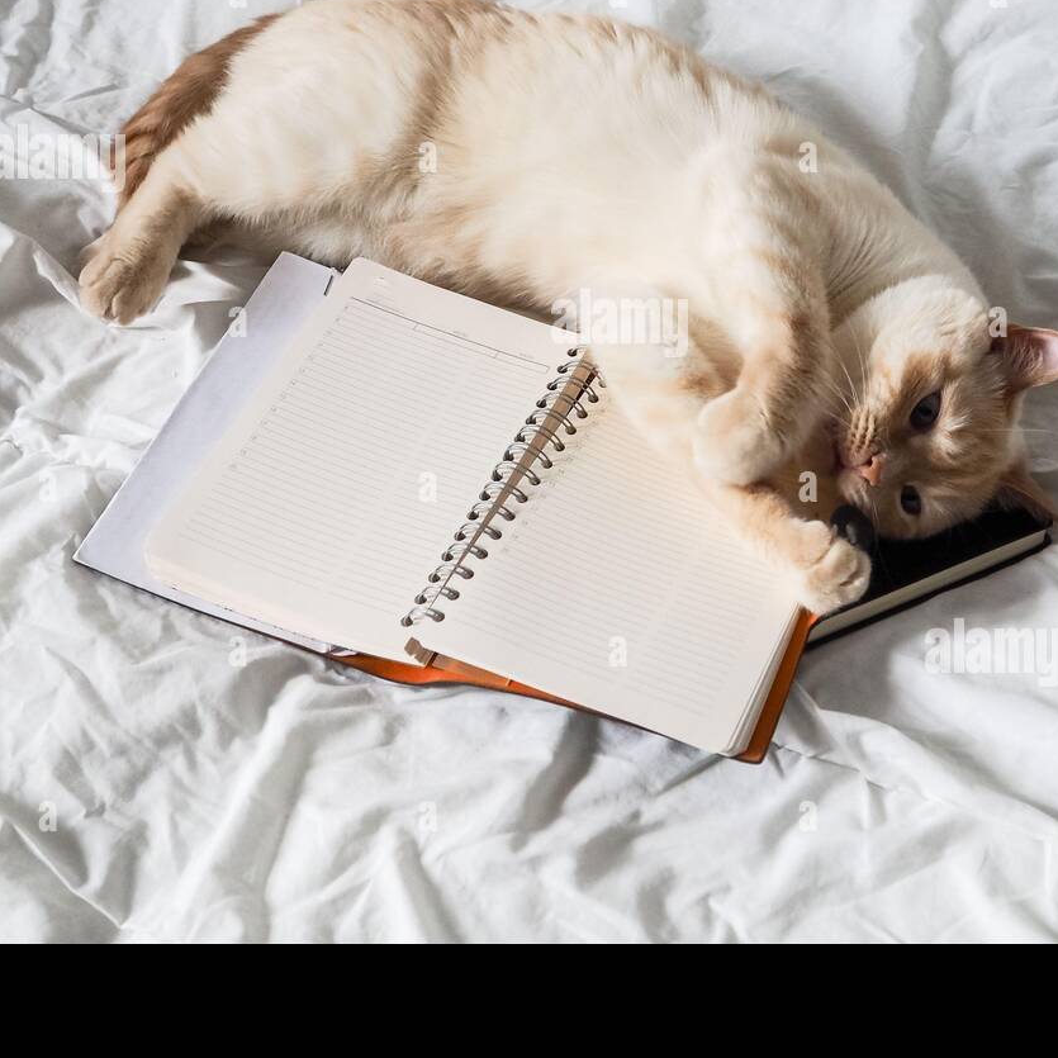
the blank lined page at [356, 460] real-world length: 21 cm
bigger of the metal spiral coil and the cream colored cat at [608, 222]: the cream colored cat
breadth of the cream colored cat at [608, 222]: 19 cm
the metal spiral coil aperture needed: 2 cm
